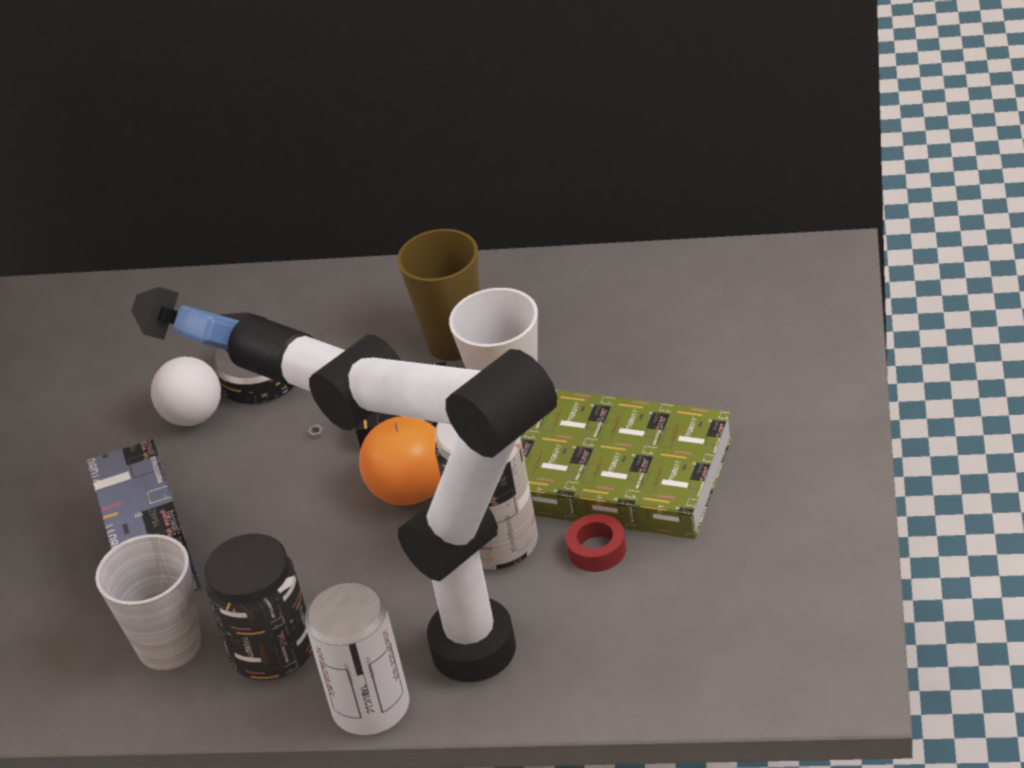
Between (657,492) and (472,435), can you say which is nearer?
(472,435)

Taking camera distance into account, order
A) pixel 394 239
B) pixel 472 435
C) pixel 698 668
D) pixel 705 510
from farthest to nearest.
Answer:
1. pixel 394 239
2. pixel 705 510
3. pixel 698 668
4. pixel 472 435

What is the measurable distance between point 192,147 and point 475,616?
79.5 centimetres

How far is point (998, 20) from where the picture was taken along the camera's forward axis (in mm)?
3659

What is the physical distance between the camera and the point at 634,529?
1.953 m

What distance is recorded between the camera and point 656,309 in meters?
2.171

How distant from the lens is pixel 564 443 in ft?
6.563

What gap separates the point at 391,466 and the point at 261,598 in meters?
0.208

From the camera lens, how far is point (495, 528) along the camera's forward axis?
1.772 meters

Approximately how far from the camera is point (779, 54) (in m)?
2.253

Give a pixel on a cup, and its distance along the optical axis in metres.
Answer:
(160,617), 1.851 metres

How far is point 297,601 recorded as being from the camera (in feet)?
6.066

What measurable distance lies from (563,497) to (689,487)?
11.2 cm

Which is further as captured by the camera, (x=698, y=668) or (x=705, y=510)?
(x=705, y=510)

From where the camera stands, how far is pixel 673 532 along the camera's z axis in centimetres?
193.9

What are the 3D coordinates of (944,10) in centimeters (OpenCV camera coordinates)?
(72.5, -62.6, 370.2)

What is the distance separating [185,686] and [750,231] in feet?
2.832

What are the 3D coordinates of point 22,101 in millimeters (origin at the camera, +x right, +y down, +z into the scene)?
(-525, -303, 2369)
